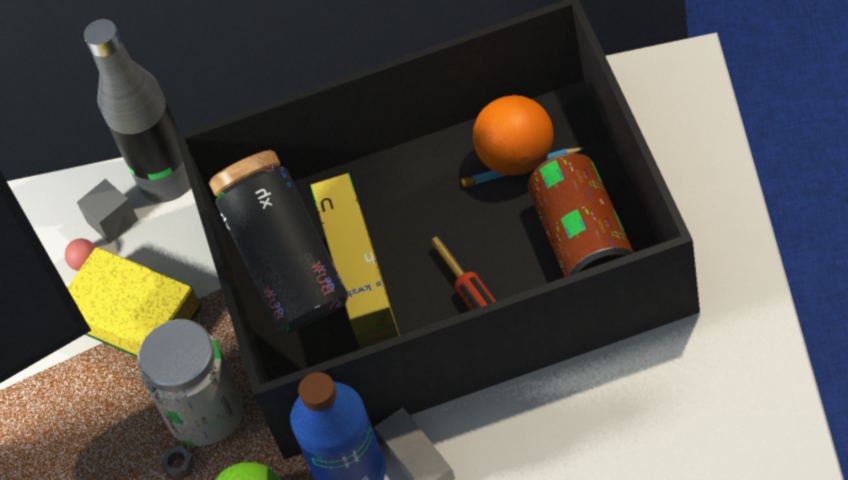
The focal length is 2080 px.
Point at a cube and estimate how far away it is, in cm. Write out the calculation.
Location: (107, 211)
Opposite edges: (91, 191), (124, 231)
Apparent span = sqrt((124 - 91)^2 + (231 - 191)^2) = 52 px
True span ≈ 5.1 cm
Distance from the camera = focal length * true span / apparent span = 2080 * 5.1 / 52 = 204.0 cm
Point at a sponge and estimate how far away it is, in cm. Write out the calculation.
Location: (128, 300)
Opposite edges: (113, 346), (147, 268)
Apparent span = sqrt((147 - 113)^2 + (346 - 268)^2) = 85 px
True span ≈ 8.0 cm
Distance from the camera = focal length * true span / apparent span = 2080 * 8.0 / 85 = 195.8 cm
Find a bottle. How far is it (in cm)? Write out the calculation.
Location: (335, 431)
Opposite edges: (299, 445), (368, 418)
Apparent span = sqrt((368 - 299)^2 + (445 - 418)^2) = 74 px
True span ≈ 6.3 cm
Distance from the camera = focal length * true span / apparent span = 2080 * 6.3 / 74 = 177.1 cm
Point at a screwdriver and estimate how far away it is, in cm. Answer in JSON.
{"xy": [465, 282], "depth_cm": 191.6}
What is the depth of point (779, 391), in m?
1.836
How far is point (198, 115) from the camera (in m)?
2.516
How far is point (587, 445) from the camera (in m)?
1.837
